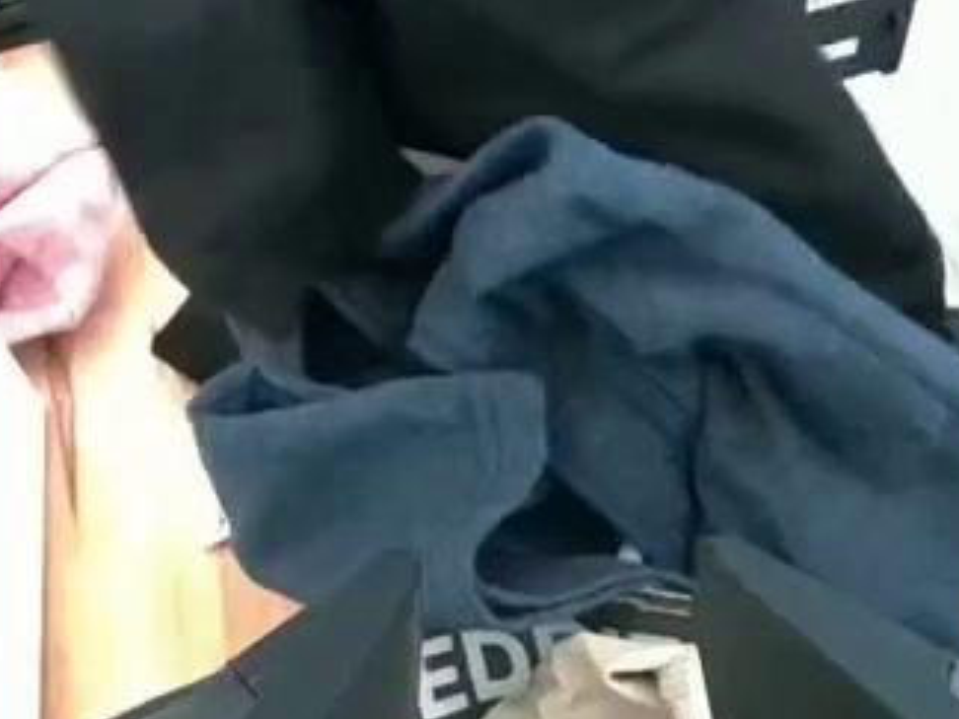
[request] Work out how much the end effector should move sideways and vertically to point at the lettered waistband located at (483, 667). I need it in inches.
[reply] left 0.4 in, down 3.2 in
[request] L/R offset to the navy-teal cloth located at (717, 386) from the tips, in inches?
[reply] right 1.7 in
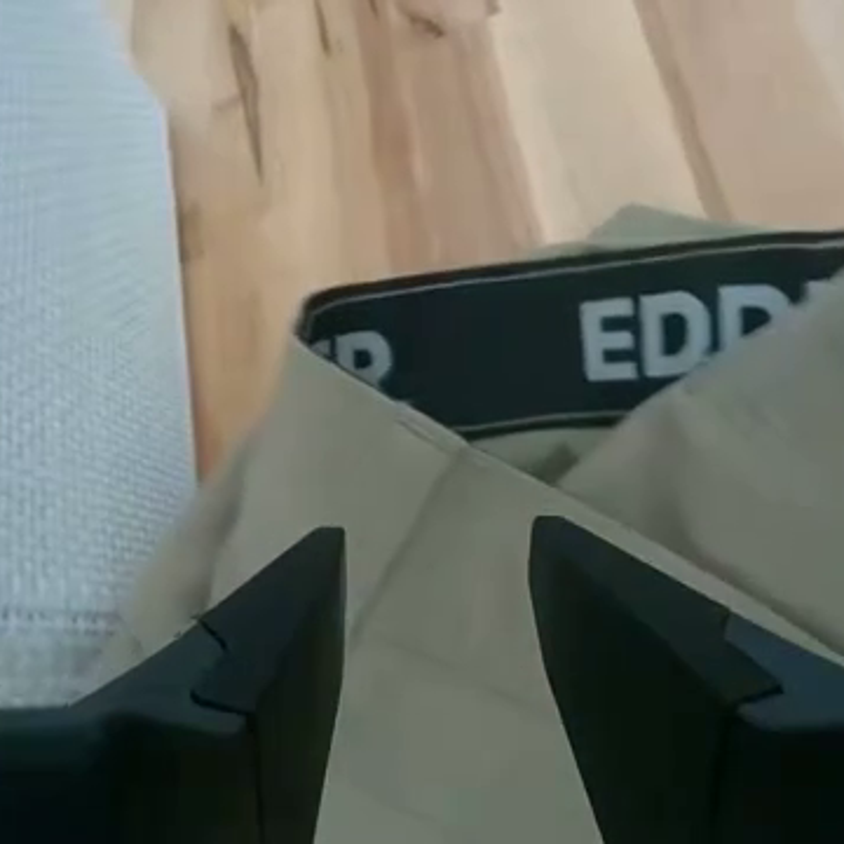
[request] Work out how much the end effector should move sideways and vertically to point at the dark elastic waistband located at (650, 341). I need it in inches.
[reply] right 2.3 in, up 0.4 in
[request] L/R offset to the beige garment located at (744, 540) from the tips, in inches?
[reply] right 2.6 in
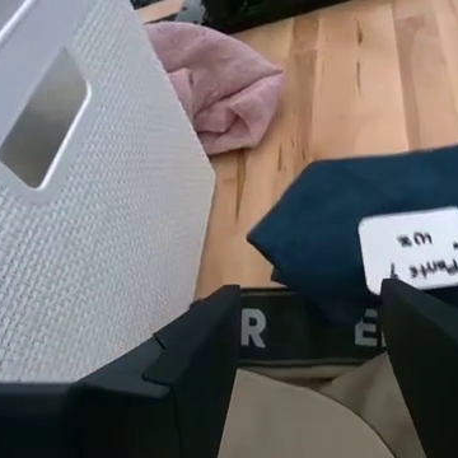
[request] L/R offset to the white tag from the tips, in inches?
[reply] right 2.3 in
